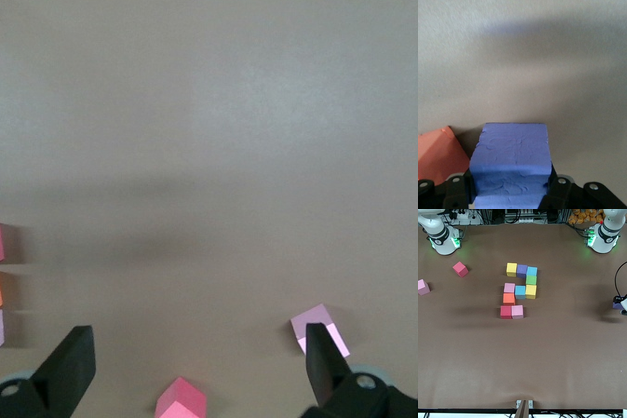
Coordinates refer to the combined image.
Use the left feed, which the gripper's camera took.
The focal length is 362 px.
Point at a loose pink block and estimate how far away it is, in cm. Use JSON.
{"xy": [313, 316], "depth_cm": 57.6}
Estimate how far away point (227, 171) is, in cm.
55.6
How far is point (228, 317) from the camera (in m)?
0.594
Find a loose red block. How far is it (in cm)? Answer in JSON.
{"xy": [181, 399], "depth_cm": 56.5}
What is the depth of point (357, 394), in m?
0.098
